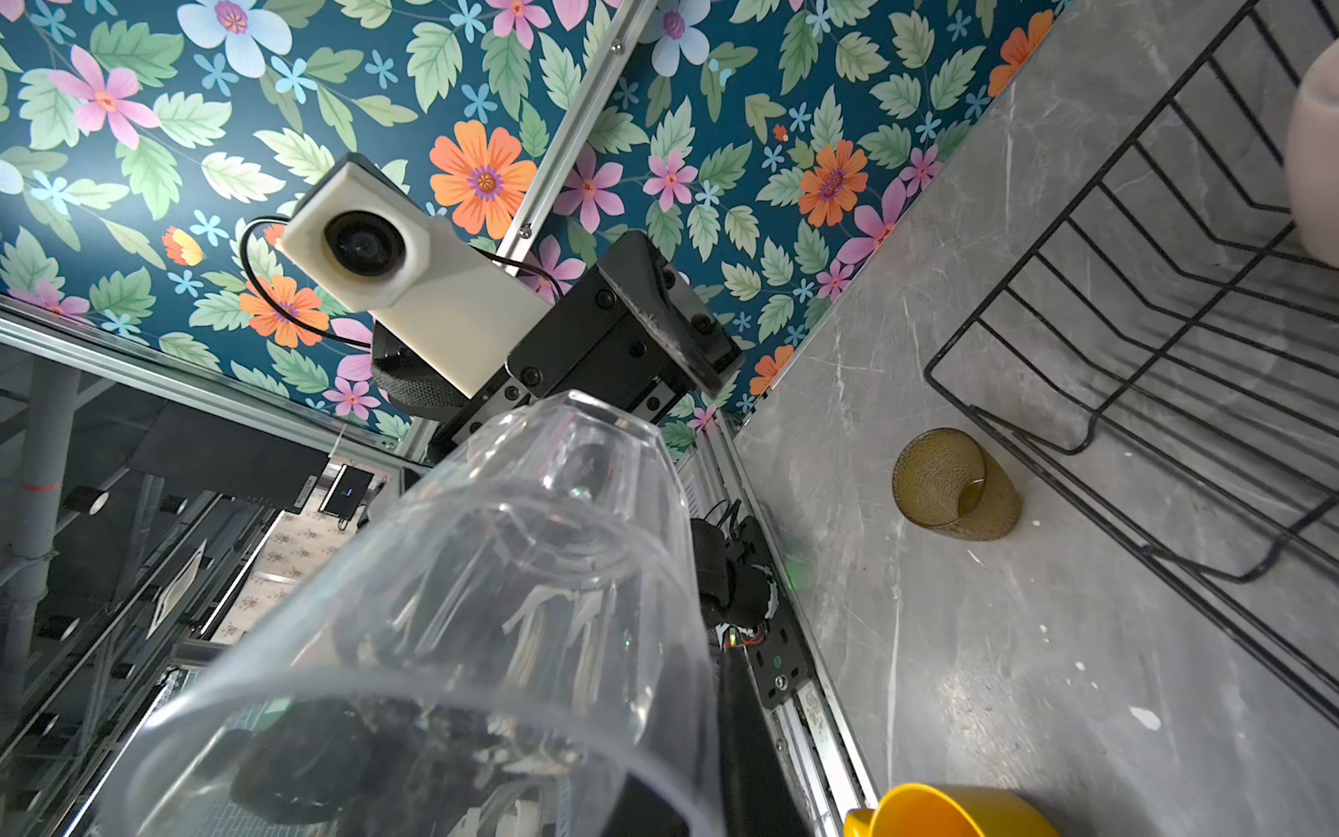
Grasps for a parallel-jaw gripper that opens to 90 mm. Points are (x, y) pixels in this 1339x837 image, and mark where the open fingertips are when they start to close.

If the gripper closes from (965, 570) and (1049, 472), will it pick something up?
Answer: No

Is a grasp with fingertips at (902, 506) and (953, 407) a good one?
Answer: No

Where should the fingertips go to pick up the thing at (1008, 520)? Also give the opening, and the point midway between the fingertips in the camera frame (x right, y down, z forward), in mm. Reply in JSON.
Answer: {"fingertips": [[924, 541], [996, 439]], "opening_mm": 90, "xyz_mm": [207, 61, 363]}

